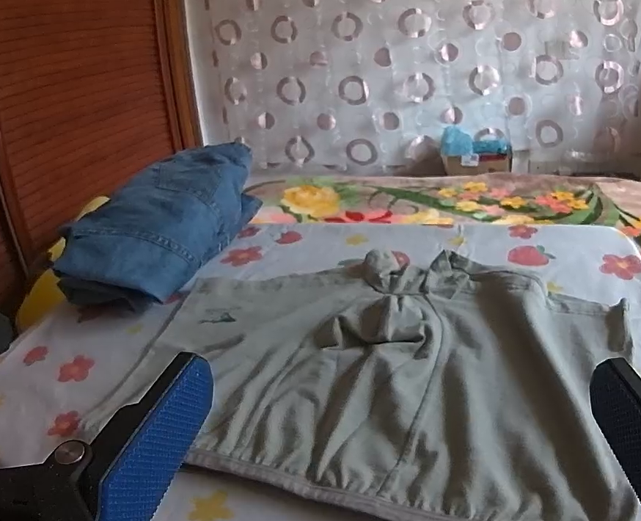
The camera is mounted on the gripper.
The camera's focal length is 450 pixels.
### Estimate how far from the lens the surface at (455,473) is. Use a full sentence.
The depth of the surface at (455,473) is 0.239 m.

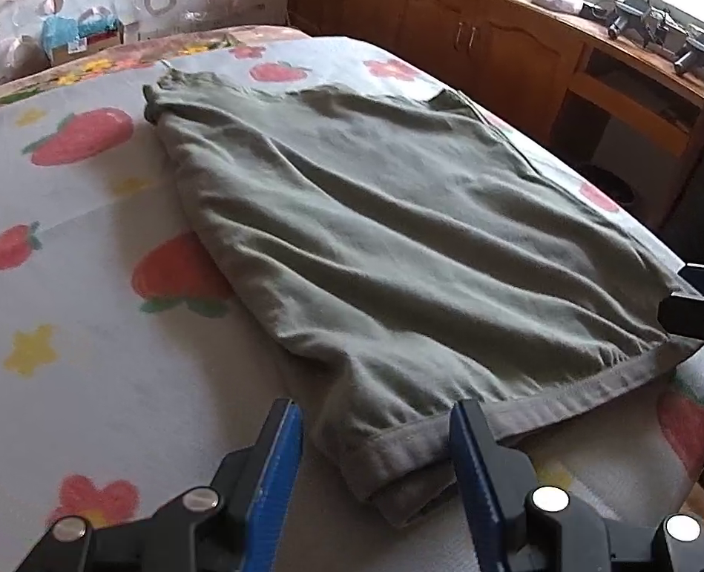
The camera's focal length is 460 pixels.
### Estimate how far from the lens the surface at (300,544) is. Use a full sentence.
The depth of the surface at (300,544) is 0.117 m.

